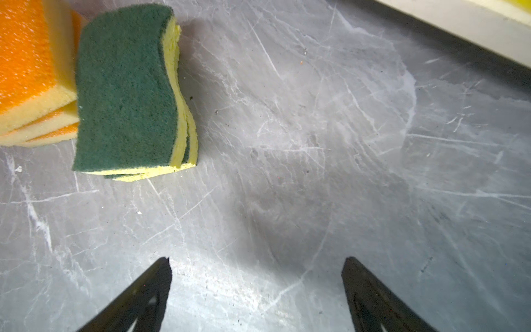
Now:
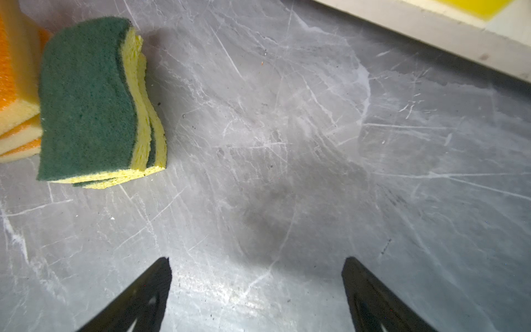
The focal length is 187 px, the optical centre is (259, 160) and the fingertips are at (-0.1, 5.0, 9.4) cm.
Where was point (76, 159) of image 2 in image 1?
[115, 152]
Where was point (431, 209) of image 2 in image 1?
[477, 229]
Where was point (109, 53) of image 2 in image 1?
[152, 43]
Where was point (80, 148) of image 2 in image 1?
[120, 140]
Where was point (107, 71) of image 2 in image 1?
[149, 61]
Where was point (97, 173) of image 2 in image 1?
[135, 168]
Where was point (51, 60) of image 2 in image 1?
[89, 46]
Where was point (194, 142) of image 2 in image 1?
[226, 140]
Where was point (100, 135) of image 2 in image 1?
[141, 128]
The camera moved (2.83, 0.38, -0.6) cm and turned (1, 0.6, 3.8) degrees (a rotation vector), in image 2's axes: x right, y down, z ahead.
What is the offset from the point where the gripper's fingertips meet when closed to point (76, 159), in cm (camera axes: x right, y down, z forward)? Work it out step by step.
Match in image 1: (115, 152)
Lens distortion: small
With the camera's turn undone = (115, 152) rotated by (-1, -0.6, -3.8) degrees = (112, 165)
Parallax in x = 112 - 76 = 36 px
Pixels from centre = 112 - 259 = -147 px
Depth = (focal length * move right - pixels from centre * move ahead) / parallax = (187 * 2.83 - (-147) * (-0.6)) / 36 = (529.21 - 88.2) / 36 = 441.01 / 36 = 12.3 cm
Right of the camera = (x - centre x) * depth / focal length = (76 - 259) * 12.3 / 187 = -12.0 cm
Down from the camera = (y - centre y) * depth / focal length = (159 - 160) * 12.3 / 187 = -0.1 cm
From the fingertips = (right, down, depth) - fingertips = (-12.0, -0.1, 12.3) - (-0.1, 5.0, 9.4) = (-11.9, -5.1, 2.9) cm
Would closing now pinch that exact spot? no
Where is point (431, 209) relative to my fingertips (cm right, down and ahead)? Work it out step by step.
Match in image 1: (477, 229)
Lens distortion: small
With the camera's turn undone = (477, 229) rotated by (-1, -0.6, -3.8) degrees = (478, 217)
Parallax in x = 478 - 431 = 47 px
Pixels from centre = 478 - 259 = 219 px
Depth = (focal length * move right - pixels from centre * move ahead) / parallax = (187 * 2.83 - 219 * (-0.6)) / 47 = (529.21 - (-131.4)) / 47 = 660.61 / 47 = 14.1 cm
Right of the camera ≈ 13.1 cm
Down from the camera ≈ 3.4 cm
From the fingertips = (right, down, depth) - fingertips = (13.1, 3.4, 14.1) - (-0.1, 5.0, 9.4) = (13.2, -1.6, 4.7) cm
Would closing now pinch that exact spot? no
